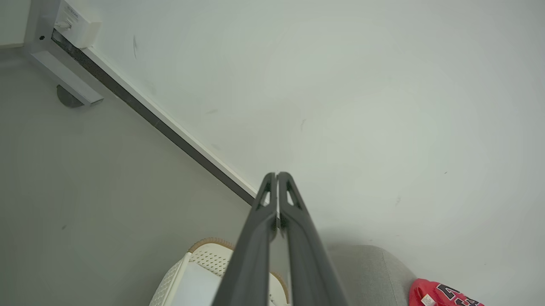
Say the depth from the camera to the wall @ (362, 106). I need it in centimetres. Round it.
55 centimetres

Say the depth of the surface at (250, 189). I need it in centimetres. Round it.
76 centimetres

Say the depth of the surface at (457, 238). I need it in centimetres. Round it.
74 centimetres

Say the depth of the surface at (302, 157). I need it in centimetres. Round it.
66 centimetres

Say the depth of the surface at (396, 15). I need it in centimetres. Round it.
44 centimetres

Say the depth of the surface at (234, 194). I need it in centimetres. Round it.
78 centimetres

